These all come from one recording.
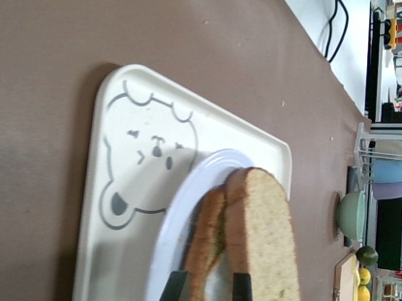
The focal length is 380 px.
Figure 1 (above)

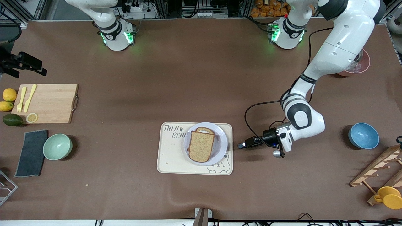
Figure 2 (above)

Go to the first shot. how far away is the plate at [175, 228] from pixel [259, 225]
0.084 m
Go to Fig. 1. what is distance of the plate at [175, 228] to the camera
0.262 m
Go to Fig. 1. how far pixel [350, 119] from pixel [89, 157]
0.972 m
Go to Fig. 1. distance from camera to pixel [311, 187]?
0.715 m
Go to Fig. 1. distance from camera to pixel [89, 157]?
0.241 m
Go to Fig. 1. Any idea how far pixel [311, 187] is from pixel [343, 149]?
0.334 m
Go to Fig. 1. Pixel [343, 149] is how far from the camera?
0.992 m
